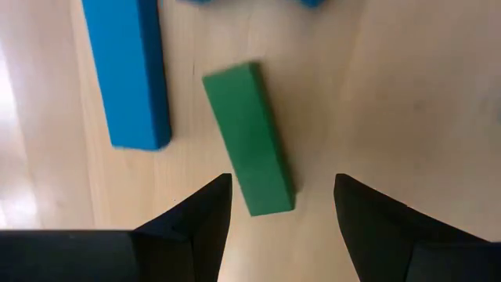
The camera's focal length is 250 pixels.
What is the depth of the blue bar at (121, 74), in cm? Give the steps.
Physical size ~ 3.1 cm
Edges: (98, 77), (163, 69)
Apparent size = sqrt((163 - 98)**2 + (77 - 69)**2) = 65 px
Distance = focal length * physical size / apparent size = 250 * 3.1 / 65 = 11.9 cm
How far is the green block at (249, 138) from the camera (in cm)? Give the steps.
Physical size ~ 7.4 cm
Edges: (229, 67), (271, 213)
Apparent size = sqrt((271 - 229)**2 + (213 - 67)**2) = 152 px
Distance = focal length * physical size / apparent size = 250 * 7.4 / 152 = 12.2 cm
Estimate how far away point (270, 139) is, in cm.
11.5
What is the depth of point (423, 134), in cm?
11.4
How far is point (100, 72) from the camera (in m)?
0.12
